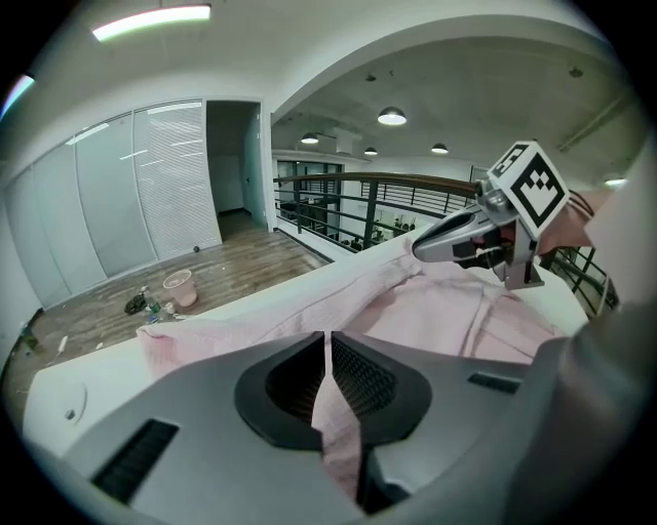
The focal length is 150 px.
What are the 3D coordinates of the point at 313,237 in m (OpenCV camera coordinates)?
(-0.226, -0.333, 2.317)

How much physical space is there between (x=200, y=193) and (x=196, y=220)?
45.5 cm

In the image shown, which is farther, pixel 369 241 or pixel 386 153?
pixel 386 153

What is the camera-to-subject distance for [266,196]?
2.594 m

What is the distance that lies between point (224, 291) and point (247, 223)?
2.623 meters

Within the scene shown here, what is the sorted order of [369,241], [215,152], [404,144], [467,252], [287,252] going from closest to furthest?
[467,252], [369,241], [287,252], [215,152], [404,144]

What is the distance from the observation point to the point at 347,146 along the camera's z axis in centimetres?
464.9

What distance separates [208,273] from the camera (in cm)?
160.4

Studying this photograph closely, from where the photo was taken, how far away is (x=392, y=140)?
205.41 inches

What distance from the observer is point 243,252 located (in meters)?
2.099

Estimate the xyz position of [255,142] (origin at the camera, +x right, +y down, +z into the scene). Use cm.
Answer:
(-136.0, -218.2, 227.9)

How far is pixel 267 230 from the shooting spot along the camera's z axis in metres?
2.962

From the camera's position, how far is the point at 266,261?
1879mm

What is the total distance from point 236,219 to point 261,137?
7.710 ft

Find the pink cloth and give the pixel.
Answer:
[334, 410]

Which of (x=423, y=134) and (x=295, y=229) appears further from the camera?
(x=423, y=134)

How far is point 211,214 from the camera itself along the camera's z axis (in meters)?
2.153

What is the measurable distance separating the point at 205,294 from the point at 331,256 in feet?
4.680
